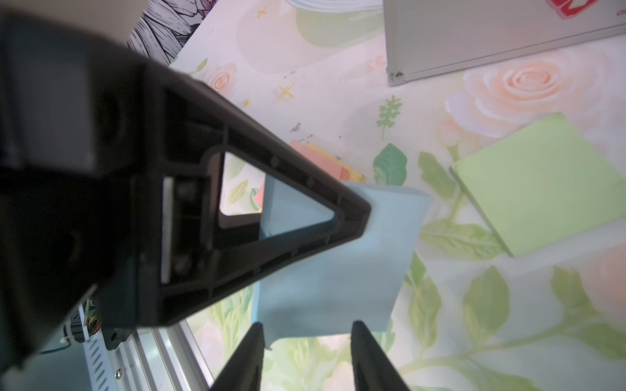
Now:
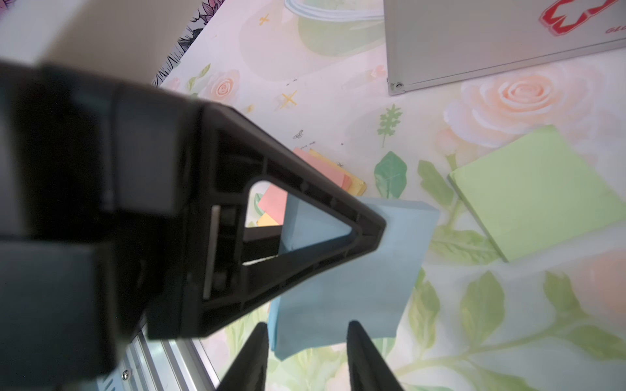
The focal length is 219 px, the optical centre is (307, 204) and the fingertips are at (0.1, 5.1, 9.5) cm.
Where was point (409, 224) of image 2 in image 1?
[397, 209]
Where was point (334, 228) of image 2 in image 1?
[316, 212]
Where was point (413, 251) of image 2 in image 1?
[403, 240]
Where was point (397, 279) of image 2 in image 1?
[387, 270]
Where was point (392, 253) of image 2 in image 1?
[379, 241]
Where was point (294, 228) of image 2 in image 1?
[271, 212]
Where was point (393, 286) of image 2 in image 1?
[383, 279]
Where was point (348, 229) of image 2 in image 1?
[330, 214]
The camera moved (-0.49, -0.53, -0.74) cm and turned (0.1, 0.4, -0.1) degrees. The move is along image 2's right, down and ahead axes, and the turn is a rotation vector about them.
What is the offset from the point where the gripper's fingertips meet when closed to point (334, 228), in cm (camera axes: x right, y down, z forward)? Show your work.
In image 1: (316, 212)
Lens distortion: small, but non-square pixels can throw off triangulation
Depth by eye ≈ 10.1 cm
Right of the camera = (x - centre x) * depth / focal length = (334 - 307) * 10.1 / 219 = 1.2 cm
Down from the camera = (y - centre y) * depth / focal length = (228 - 204) * 10.1 / 219 = 1.1 cm
Offset = (right, down, depth) - fingertips = (1.2, 1.1, 10.1) - (0.1, 5.1, 9.5) = (1.1, -4.0, 0.6) cm
Between the fingers? no
